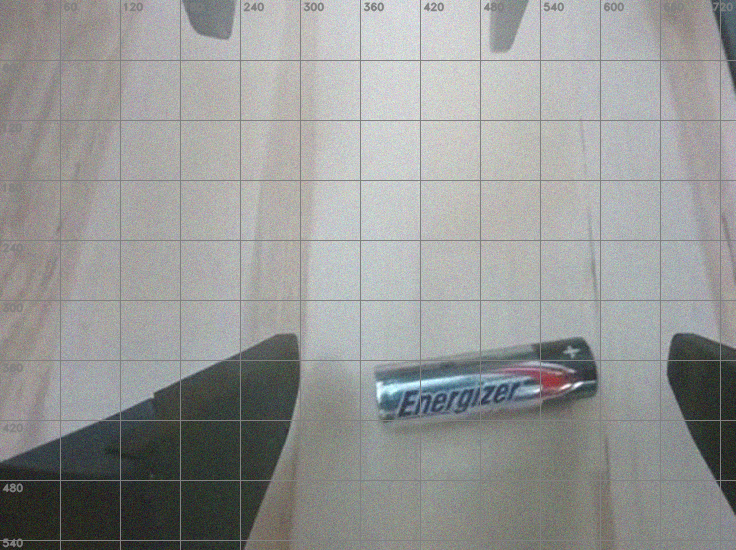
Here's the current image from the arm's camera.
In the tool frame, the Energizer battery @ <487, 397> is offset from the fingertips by 0.2 centimetres to the right, 1.0 centimetres down and 0.1 centimetres forward.
